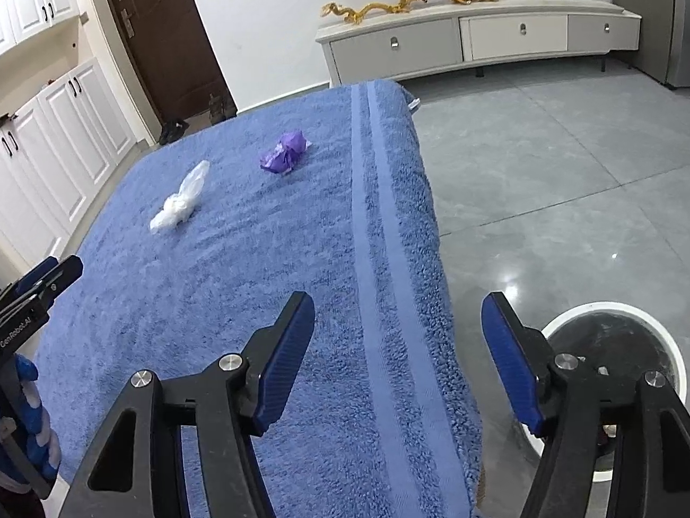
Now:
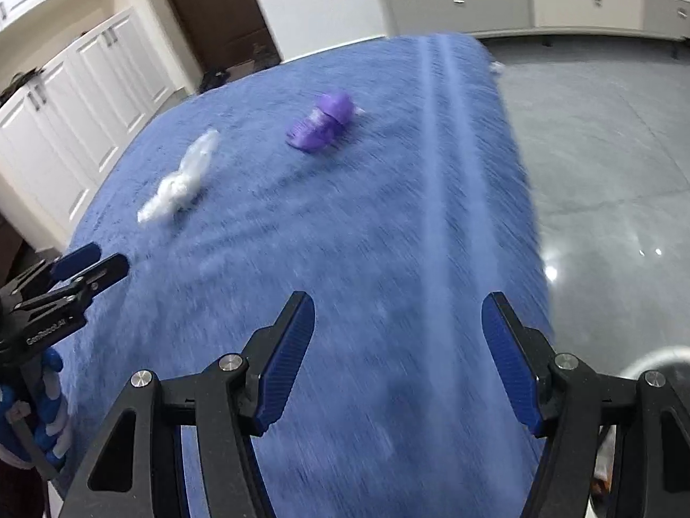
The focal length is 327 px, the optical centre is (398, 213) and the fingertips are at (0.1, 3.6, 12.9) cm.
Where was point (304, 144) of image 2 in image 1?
[273, 166]
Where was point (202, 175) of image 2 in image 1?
[197, 195]
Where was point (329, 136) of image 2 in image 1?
[289, 161]
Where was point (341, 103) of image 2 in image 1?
[297, 138]
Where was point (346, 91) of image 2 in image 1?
[299, 130]
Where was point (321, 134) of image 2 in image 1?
[284, 159]
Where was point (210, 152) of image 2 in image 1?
[203, 177]
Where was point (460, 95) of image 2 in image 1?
[379, 126]
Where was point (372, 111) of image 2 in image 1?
[318, 143]
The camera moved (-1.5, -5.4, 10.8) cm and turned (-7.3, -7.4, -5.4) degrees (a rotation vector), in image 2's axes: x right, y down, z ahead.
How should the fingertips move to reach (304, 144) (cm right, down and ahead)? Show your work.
In image 1: (273, 166)
Lens distortion: too large to triangulate
Depth by eye ≈ 23.8 cm
Right of the camera ≈ -7.2 cm
Down from the camera ≈ -5.3 cm
From the fingertips = (right, down, depth) - fingertips = (-7.2, -5.3, 23.8) - (0.1, 3.6, 12.9) = (-7.3, -8.9, 10.9) cm
If I closed now, would that point be between the fingertips? no
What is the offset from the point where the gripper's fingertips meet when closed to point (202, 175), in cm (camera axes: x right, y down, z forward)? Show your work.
In image 1: (197, 195)
Lens distortion: too large to triangulate
Depth by eye ≈ 26.2 cm
Right of the camera ≈ -18.1 cm
Down from the camera ≈ -3.6 cm
From the fingertips = (right, down, depth) - fingertips = (-18.1, -3.6, 26.2) - (0.1, 3.6, 12.9) = (-18.2, -7.2, 13.3) cm
If I closed now, would that point be between the fingertips? no
